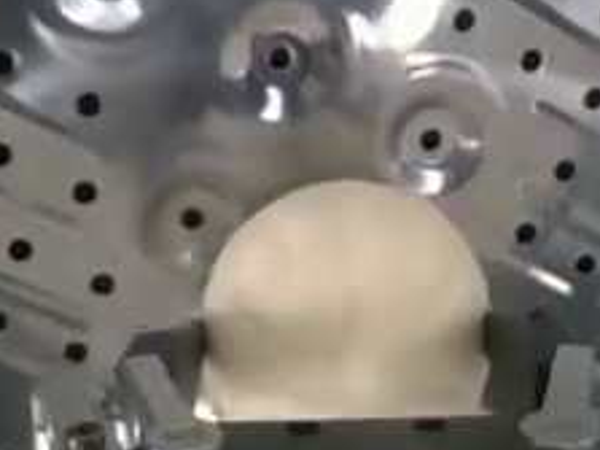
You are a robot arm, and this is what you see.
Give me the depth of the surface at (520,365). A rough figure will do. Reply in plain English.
The surface at (520,365) has a depth from the camera of 23 cm.

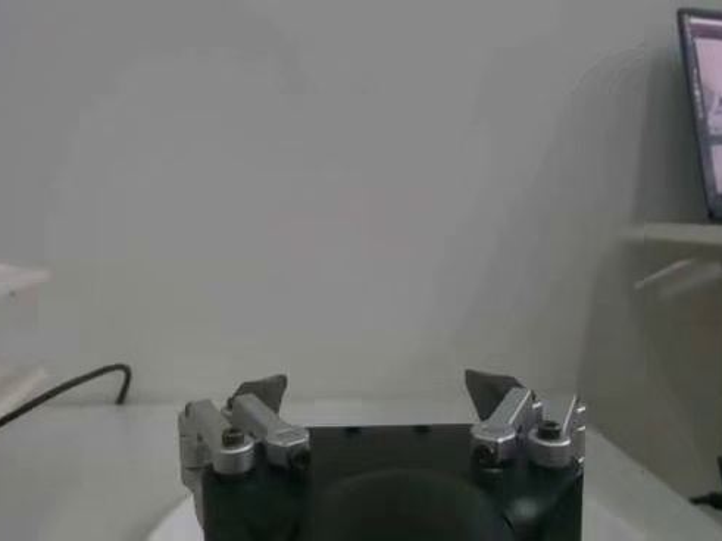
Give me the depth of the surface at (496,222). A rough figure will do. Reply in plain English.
The surface at (496,222) has a depth from the camera of 62 cm.

